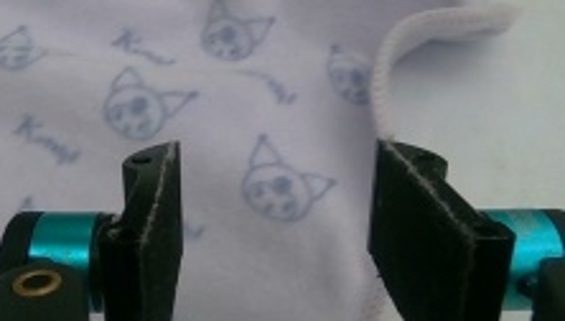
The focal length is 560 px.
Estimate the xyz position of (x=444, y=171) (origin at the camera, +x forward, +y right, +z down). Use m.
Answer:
(0.093, 0.026, 0.002)

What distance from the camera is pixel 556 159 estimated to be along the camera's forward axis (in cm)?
19.8

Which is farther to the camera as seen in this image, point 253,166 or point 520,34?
point 520,34

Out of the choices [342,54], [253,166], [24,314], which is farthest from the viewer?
[342,54]

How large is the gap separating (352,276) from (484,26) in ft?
0.361

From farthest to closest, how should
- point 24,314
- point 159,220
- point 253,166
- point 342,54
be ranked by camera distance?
point 342,54, point 253,166, point 159,220, point 24,314

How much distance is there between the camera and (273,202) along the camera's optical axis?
0.172 metres

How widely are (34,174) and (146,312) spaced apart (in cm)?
12.5

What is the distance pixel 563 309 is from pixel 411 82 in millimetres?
154

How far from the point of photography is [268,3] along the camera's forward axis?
215mm

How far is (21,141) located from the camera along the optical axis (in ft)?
0.610

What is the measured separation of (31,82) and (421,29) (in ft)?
0.454

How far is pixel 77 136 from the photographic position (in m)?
0.186

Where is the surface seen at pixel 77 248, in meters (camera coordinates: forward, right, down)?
(0.075, -0.029, 0.012)

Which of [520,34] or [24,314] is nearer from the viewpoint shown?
[24,314]

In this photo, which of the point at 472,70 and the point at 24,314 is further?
the point at 472,70

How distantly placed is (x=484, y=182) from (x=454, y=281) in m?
0.121

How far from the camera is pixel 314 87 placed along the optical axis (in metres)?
0.202

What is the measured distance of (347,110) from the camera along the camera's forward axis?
198 millimetres

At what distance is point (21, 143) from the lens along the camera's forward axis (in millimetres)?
185

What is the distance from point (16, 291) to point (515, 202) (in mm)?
162

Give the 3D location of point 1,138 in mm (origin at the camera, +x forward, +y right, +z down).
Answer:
(186, -99, -8)

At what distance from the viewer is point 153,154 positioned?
9.5 cm
